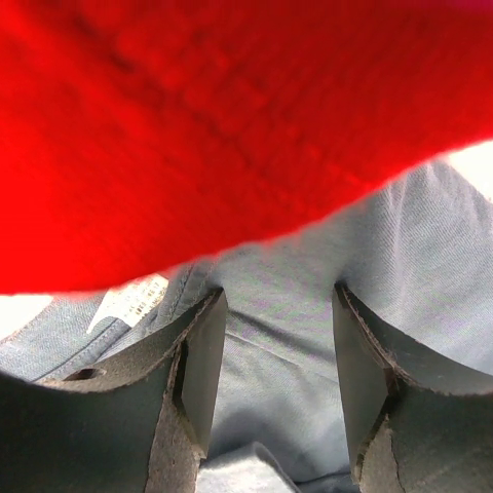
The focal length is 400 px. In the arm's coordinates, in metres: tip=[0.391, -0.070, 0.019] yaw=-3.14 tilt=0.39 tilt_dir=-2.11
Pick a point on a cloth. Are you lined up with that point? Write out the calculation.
Cloth: at (429, 254)
Spot straight below the gripper: (274, 292)
Gap right in the picture ≈ 0.062 m
Gap up in the picture ≈ 0.009 m
Picture right, in the arm's axes = (cos(yaw), sin(yaw)) = (cos(-3.14), sin(-3.14)) = (-1.000, -0.002)
Picture up, in the arm's axes = (-sin(yaw), cos(yaw)) = (0.002, -1.000)
Move = gap right · picture right + gap up · picture up = 0.062 · (-1.000, -0.002) + 0.009 · (0.002, -1.000) = (-0.062, -0.009) m
Goal = tip + move = (0.391, -0.070) + (-0.062, -0.009) = (0.329, -0.079) m
Length of the move = √((-0.062)² + (-0.009)²) = 0.063 m
Lined up (within 0.02 m)? 0.063 ≥ 0.02, so no
